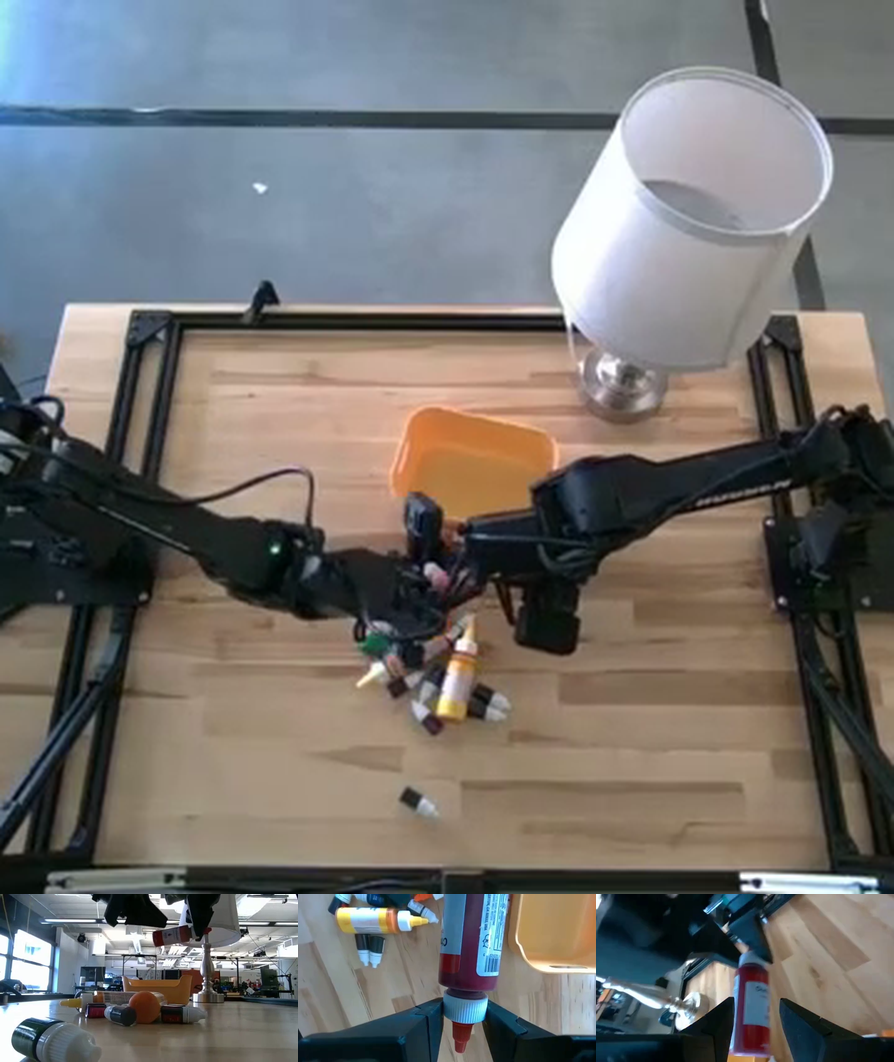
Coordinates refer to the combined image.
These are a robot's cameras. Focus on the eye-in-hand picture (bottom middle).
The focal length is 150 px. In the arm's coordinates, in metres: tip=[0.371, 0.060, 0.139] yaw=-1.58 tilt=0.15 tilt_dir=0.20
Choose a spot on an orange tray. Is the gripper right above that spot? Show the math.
Orange tray: at (559, 936)
Going straight down, the gripper lands at: (464, 1004)
Gap right in the image ~ 0.154 m
Gap up in the image ~ 0.056 m
Image right, in the arm's axes = (cos(yaw), sin(yaw)) = (cos(-1.58), sin(-1.58)) = (-0.009, -1.000)
Image up, in the arm's axes = (-sin(yaw), cos(yaw)) = (1.000, -0.009)
Move = gap right * image right + gap up * image up = 0.154 * (-0.009, -1.000) + 0.056 * (1.000, -0.009) = (0.055, -0.155) m
Goal = tip + move = (0.371, 0.060) + (0.055, -0.155) = (0.426, -0.095) m
Distance to move = sqrt(0.055**2 + (-0.155)**2) = 0.164 m
Lined up (within 0.02 m)? 0.164 >= 0.02, so no
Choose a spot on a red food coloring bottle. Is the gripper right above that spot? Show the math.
Red food coloring bottle: at (470, 940)
Going straight down, the gripper lands at: (464, 1004)
Gap right in the image ~ 0.000 m
Gap up in the image ~ 0.043 m
Image right, in the arm's axes = (cos(yaw), sin(yaw)) = (cos(-1.58), sin(-1.58)) = (-0.009, -1.000)
Image up, in the arm's axes = (-sin(yaw), cos(yaw)) = (1.000, -0.009)
Move = gap right * image right + gap up * image up = 0.000 * (-0.009, -1.000) + 0.043 * (1.000, -0.009) = (0.043, 0.000) m
Goal = tip + move = (0.371, 0.060) + (0.043, 0.000) = (0.414, 0.060) m
Distance to move = sqrt(0.043**2 + 0.000**2) = 0.043 m
Lined up (within 0.02 m)? 0.043 >= 0.02, so no
